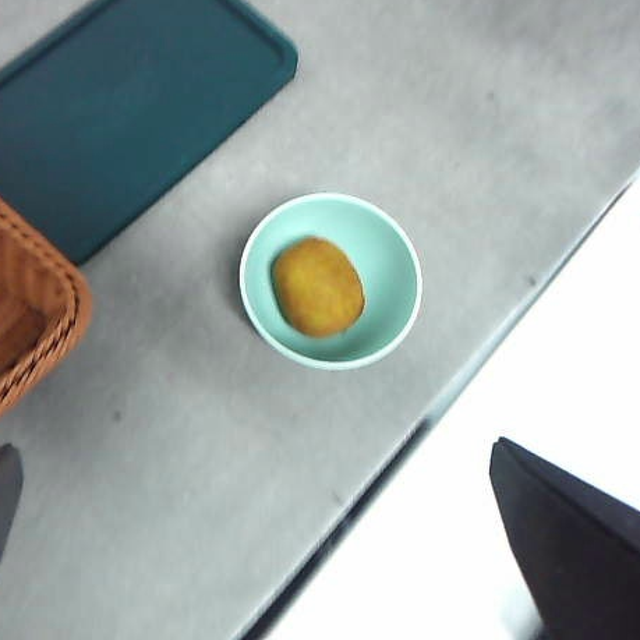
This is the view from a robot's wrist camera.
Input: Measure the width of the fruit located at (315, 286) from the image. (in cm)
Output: 5.7
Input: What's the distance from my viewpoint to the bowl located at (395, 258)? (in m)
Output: 0.435
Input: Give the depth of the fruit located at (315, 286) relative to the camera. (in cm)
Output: 42.2
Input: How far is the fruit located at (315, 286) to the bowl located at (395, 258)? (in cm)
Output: 6.1
